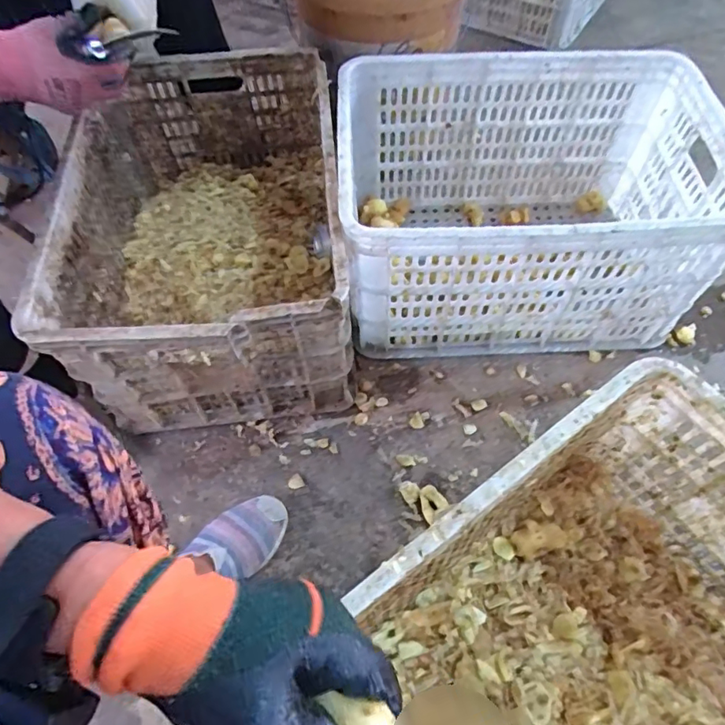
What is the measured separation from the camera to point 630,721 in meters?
0.496

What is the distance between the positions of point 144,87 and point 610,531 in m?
0.921

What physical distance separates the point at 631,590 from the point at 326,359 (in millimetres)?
442

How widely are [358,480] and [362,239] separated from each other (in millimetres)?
331

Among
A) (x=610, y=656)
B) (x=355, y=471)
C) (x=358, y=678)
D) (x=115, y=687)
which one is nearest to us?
(x=115, y=687)

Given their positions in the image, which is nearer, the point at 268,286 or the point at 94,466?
the point at 94,466

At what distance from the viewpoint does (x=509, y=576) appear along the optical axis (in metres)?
0.609

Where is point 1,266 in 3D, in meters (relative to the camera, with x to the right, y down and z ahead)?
(-0.656, -0.175, 0.975)

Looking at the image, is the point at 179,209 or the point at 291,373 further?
the point at 179,209

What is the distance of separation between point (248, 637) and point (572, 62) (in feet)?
2.826

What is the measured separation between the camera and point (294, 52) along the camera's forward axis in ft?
2.658

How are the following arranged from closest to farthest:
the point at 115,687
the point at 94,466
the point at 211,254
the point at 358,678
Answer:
1. the point at 115,687
2. the point at 358,678
3. the point at 94,466
4. the point at 211,254

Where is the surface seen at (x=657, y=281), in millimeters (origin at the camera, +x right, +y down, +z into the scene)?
(391, -107, 676)

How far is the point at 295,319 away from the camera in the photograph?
0.563m

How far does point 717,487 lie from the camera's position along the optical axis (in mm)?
516

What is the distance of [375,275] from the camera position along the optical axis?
654 millimetres

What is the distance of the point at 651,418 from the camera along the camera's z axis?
21.34 inches

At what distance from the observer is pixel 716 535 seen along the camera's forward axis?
1.806 feet

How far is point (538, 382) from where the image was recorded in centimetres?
80.0

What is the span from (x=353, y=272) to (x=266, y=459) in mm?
288

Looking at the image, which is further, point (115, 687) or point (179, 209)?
point (179, 209)

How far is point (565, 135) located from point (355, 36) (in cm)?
38.3

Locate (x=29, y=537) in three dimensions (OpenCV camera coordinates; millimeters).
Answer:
(-142, 75, 232)
